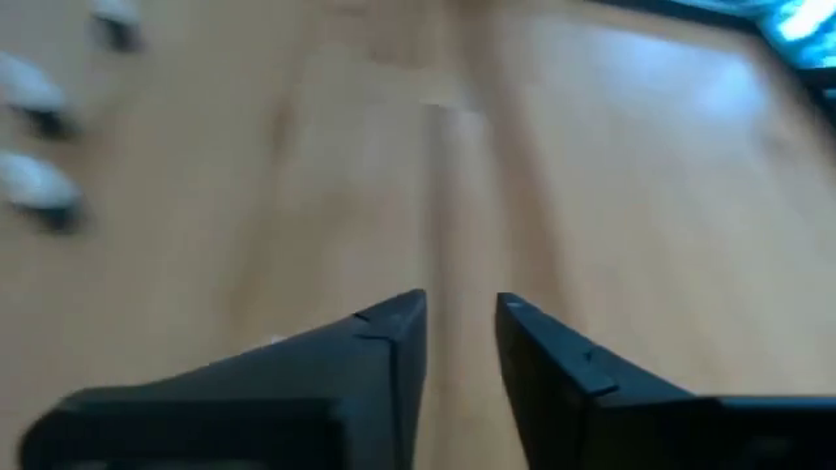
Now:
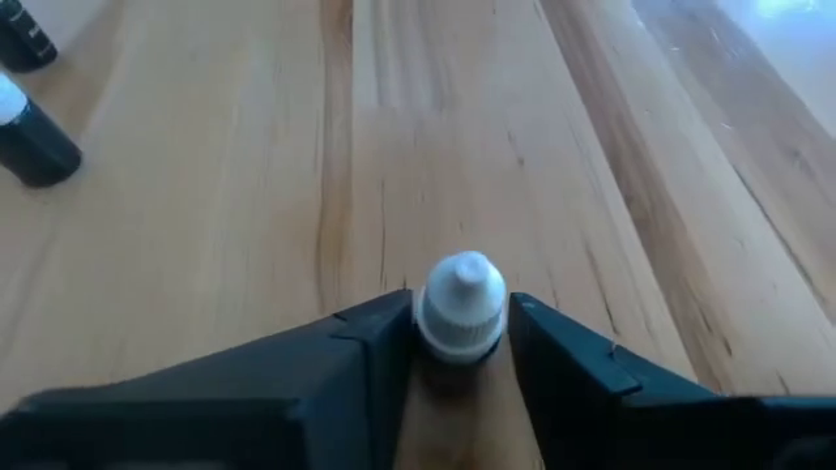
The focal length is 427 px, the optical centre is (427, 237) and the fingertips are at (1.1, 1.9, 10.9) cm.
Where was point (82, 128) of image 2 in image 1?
[95, 189]
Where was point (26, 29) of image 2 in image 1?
[58, 113]
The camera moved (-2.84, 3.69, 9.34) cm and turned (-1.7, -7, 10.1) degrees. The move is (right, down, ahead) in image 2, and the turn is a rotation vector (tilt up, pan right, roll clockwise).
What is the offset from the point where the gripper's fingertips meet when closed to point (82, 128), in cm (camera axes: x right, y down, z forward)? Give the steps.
Match in image 1: (95, 189)
Lens distortion: small
Corrected for the turn = (95, 189) rotated by (1.7, 7, -10.1) degrees = (167, 231)
Parallax in y = 231 − 128 = 103 px
Pixels from centre = 231 − 237 = -6 px
Depth = (focal length × move down − pixels from centre × move ahead) ÷ parallax = (427 × 3.69 − (-6) × 9.34) ÷ 103 = (1575.63 − (-56.04)) ÷ 103 = 1631.67 ÷ 103 = 15.8 cm
Right of the camera ≈ -12.9 cm
Down from the camera ≈ -4.1 cm
Offset = (right, down, depth) − fingertips = (-12.9, -4.1, 15.8) − (1.1, 1.9, 10.9) = (-14.0, -6.0, 4.9) cm
Between the fingers? no
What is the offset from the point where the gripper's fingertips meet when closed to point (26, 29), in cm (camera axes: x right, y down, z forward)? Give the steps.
Match in image 1: (58, 113)
Lens distortion: small
Corrected for the turn = (58, 113) rotated by (1.7, 7, -10.1) degrees = (124, 168)
Parallax in y = 168 − 29 = 139 px
Pixels from centre = 168 − 237 = -69 px
Depth = (focal length × move down − pixels from centre × move ahead) ÷ parallax = (427 × 3.69 − (-69) × 9.34) ÷ 139 = (1575.63 − (-644.46)) ÷ 139 = 2220.09 ÷ 139 = 16.0 cm
Right of the camera = (x − centre x) × depth ÷ focal length = (26 − 427) × 16.0 ÷ 427 = -15.0 cm
Down from the camera = (y − centre y) × depth ÷ focal length = (29 − 237) × 16.0 ÷ 427 = -7.8 cm
Offset = (right, down, depth) − fingertips = (-15.0, -7.8, 16.0) − (1.1, 1.9, 10.9) = (-16.1, -9.7, 5.1) cm
Between the fingers? no
